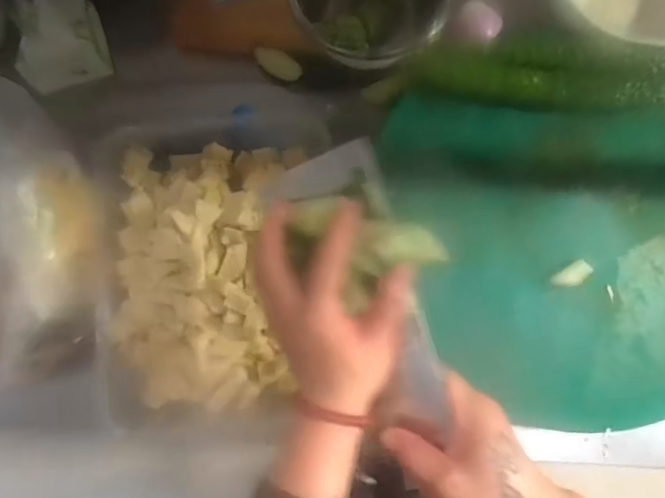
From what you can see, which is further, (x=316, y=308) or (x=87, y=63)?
(x=87, y=63)

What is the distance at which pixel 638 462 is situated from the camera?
1.637 feet

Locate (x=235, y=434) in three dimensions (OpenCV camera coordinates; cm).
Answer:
(-9.6, 18.3, 47.8)

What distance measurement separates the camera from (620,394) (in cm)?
46.0

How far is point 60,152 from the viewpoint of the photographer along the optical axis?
50.1cm

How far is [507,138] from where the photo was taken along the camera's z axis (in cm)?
49.2

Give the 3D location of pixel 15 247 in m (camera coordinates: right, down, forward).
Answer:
(-0.301, -0.001, 0.458)

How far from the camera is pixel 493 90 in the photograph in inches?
19.57

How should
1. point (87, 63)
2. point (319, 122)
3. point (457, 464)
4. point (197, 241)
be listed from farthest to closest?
point (87, 63) > point (319, 122) > point (197, 241) > point (457, 464)

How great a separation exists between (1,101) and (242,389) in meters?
0.359

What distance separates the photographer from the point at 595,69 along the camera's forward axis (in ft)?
1.577

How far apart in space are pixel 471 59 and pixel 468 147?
0.094 metres

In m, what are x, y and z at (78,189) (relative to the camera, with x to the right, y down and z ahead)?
(-0.266, -0.062, 0.505)

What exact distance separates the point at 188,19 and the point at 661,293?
63.2cm

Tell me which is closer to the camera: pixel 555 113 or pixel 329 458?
pixel 329 458

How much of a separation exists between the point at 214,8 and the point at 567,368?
59.1 cm

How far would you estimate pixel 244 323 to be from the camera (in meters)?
0.464

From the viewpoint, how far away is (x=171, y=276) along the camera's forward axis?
473mm

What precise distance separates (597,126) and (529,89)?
3.03 inches

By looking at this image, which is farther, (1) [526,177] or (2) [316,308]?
(1) [526,177]

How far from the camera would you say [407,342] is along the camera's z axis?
0.351 meters

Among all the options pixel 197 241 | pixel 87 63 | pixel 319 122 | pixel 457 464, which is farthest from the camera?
pixel 87 63

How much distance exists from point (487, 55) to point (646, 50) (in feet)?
0.493
